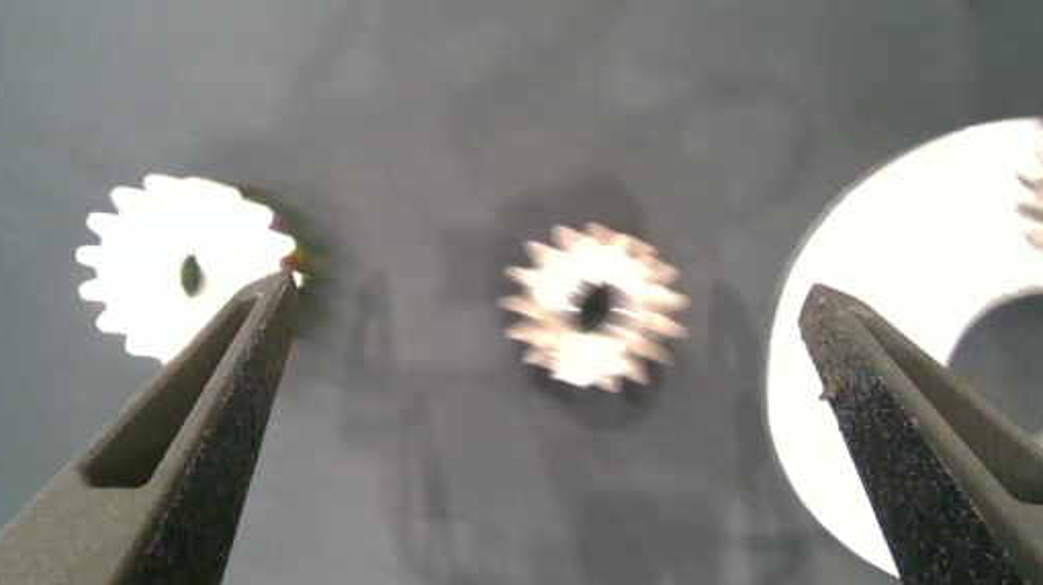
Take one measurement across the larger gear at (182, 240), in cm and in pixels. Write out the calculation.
Physical size ≈ 4.8 cm
Opposite edges: (103, 305), (241, 192)
Apparent size = √((241 − 103)² + (305 − 192)²) = 178 px
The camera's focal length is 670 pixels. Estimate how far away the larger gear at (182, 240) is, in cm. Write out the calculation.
Depth = focal length × physical size ÷ apparent size = 670 × 4.8 ÷ 178 = 18.1 cm
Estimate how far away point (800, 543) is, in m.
0.206
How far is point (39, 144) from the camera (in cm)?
19.9
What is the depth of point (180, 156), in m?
0.197
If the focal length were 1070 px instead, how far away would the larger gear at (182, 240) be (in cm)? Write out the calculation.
Depth = focal length × physical size ÷ apparent size = 1070 × 4.8 ÷ 178 = 28.9 cm
